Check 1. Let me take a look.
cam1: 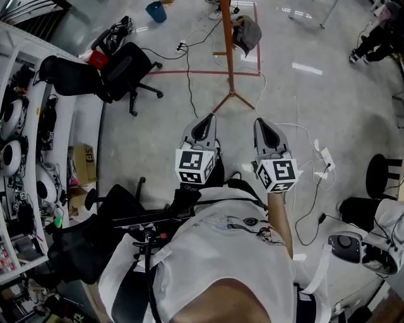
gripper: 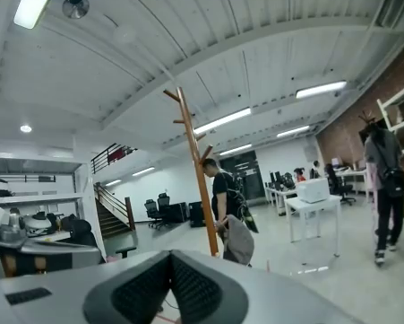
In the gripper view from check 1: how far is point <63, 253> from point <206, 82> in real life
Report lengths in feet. 8.0 feet
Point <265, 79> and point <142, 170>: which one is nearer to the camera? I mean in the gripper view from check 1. point <265, 79>
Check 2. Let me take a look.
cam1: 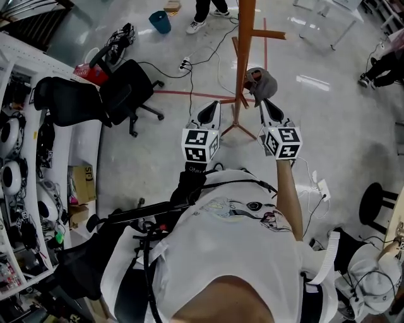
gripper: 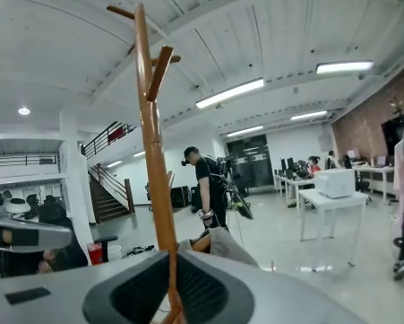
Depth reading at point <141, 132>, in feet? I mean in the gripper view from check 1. 9.6 feet
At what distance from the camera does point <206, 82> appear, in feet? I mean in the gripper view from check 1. 6.9 feet
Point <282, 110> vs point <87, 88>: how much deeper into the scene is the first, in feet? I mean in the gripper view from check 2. 8.3 feet
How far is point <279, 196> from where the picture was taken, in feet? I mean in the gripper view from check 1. 12.0 feet
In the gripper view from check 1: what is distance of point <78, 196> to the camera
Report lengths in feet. 3.5 feet
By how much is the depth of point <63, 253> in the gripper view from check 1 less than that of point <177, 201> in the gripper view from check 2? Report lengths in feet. 13.0 feet
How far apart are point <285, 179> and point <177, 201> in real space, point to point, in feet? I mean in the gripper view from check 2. 10.2 feet
